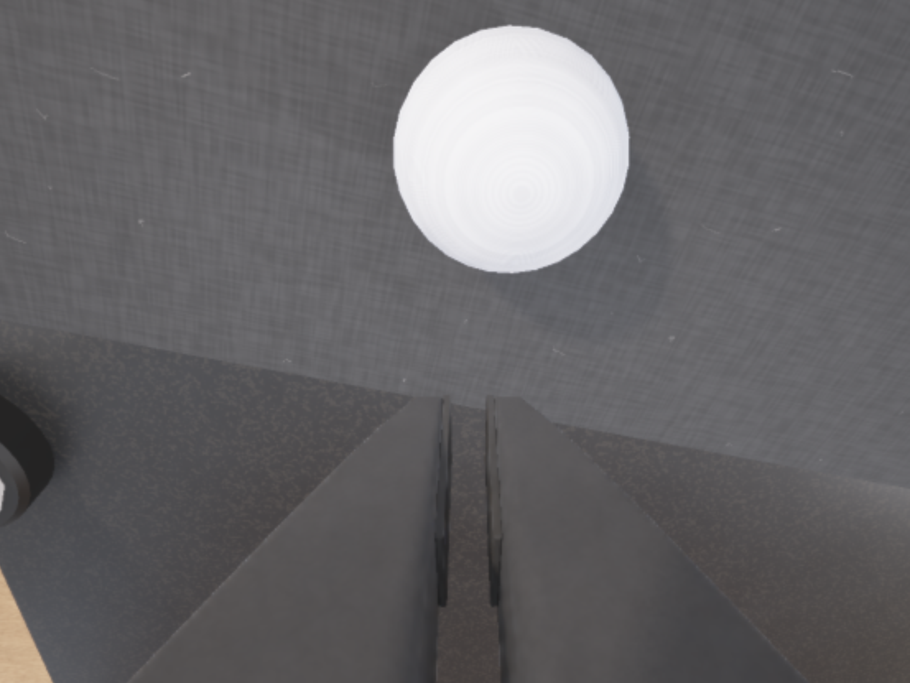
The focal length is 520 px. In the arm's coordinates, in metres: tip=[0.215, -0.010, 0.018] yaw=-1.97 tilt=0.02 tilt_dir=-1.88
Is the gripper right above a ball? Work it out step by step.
Ball: at (510, 148)
Where the gripper would land: (463, 230)
Error right in the picture ≈ 0.011 m
Error up in the picture ≈ 0.045 m
Picture right, in the arm's axes = (cos(yaw), sin(yaw)) = (cos(-1.97), sin(-1.97)) = (-0.389, -0.921)
Picture up, in the arm's axes = (-sin(yaw), cos(yaw)) = (0.921, -0.389)
Move = error right × picture right + error up × picture up = 0.011 × (-0.389, -0.921) + 0.045 × (0.921, -0.389) = (0.037, -0.028) m
New position = tip + move = (0.215, -0.010) + (0.037, -0.028) = (0.252, -0.038) m
Distance to move = √(0.037² + (-0.028)²) = 0.046 m
Lined up (within 0.02 m)? 0.046 ≥ 0.02, so no
